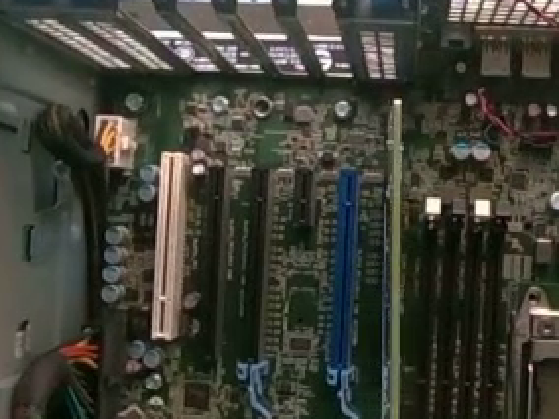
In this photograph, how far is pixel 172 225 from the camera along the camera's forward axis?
36.4 cm

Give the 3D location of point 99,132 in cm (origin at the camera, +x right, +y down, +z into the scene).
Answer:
(-8.0, -3.4, 35.6)

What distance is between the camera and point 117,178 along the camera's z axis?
0.379 meters

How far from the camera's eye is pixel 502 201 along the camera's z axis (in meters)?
0.334

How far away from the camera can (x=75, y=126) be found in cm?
33.7

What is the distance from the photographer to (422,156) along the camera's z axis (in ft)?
1.174

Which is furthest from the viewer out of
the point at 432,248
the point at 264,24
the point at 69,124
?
the point at 432,248

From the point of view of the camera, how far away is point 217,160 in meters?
0.373

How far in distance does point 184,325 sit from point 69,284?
55mm

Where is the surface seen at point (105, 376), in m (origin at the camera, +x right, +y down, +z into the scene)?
(-0.077, 0.075, 0.354)

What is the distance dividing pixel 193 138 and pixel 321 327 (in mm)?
108

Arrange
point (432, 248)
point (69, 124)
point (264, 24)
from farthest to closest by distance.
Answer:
point (432, 248) > point (69, 124) > point (264, 24)

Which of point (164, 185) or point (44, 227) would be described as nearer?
point (44, 227)

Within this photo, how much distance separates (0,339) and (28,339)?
0.070 ft

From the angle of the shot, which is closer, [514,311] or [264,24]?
[264,24]

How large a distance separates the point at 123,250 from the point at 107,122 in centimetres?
6.1

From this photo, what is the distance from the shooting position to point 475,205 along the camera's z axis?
1.127ft

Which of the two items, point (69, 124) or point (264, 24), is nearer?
point (264, 24)

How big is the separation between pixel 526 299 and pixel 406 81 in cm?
11.5

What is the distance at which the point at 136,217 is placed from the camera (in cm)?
37.7

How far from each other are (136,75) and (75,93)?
3.4cm

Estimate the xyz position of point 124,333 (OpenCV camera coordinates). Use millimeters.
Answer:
(-71, 58, 370)

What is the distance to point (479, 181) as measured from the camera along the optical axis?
0.352 m
